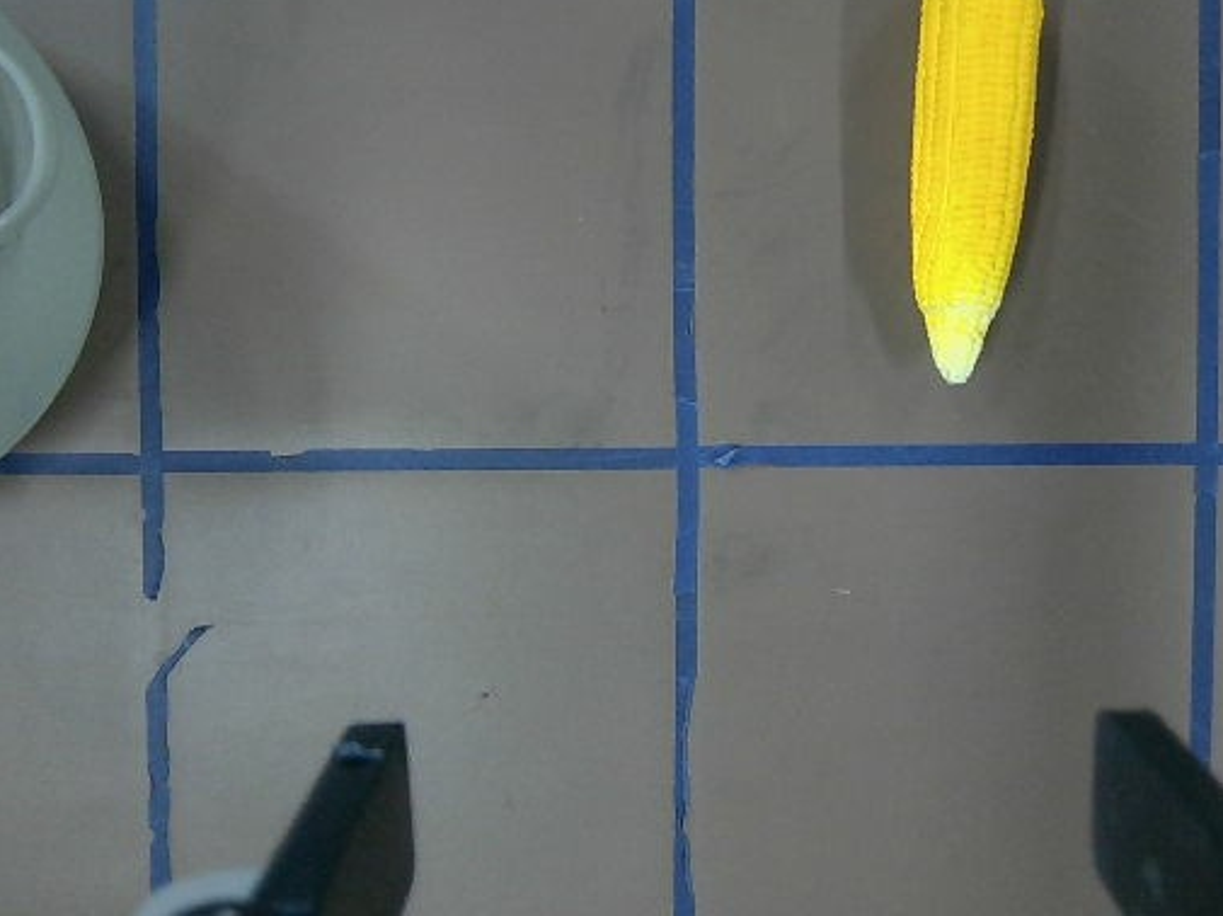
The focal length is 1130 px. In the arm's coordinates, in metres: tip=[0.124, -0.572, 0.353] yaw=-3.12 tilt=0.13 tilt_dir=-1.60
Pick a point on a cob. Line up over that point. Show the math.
Cob: pixel (982, 8)
Where the gripper would land: (691, 482)
Offset right in the image: about 0.122 m
Offset up in the image: about 0.196 m
Image right, in the arm's axes = (cos(yaw), sin(yaw)) = (cos(-3.12), sin(-3.12)) = (-1.000, -0.022)
Image up, in the arm's axes = (-sin(yaw), cos(yaw)) = (0.022, -1.000)
Move = offset right * image right + offset up * image up = 0.122 * (-1.000, -0.022) + 0.196 * (0.022, -1.000) = (-0.118, -0.199) m
Goal = tip + move = (0.124, -0.572) + (-0.118, -0.199) = (0.006, -0.771) m
Length of the move = sqrt((-0.118)^2 + (-0.199)^2) = 0.231 m
Already lined up (within 0.02 m)? 0.231 >= 0.02, so no
